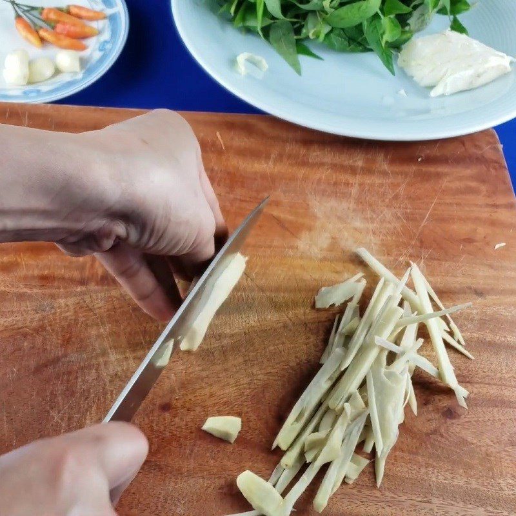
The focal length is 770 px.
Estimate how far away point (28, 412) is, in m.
0.456
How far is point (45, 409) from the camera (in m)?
0.456
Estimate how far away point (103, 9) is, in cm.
67.5
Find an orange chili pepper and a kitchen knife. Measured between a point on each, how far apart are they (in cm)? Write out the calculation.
Orange chili pepper: pixel (61, 40), depth ≈ 64.7 cm
Kitchen knife: pixel (178, 324), depth ≈ 42.7 cm
Offset across the image ≈ 25.1 cm
Depth offset = 64.7 - 42.7 = 22.0 cm
Straight-line distance = √(offset across the image² + depth offset²) = √(25.1² + 22.0²) = 33.4 cm
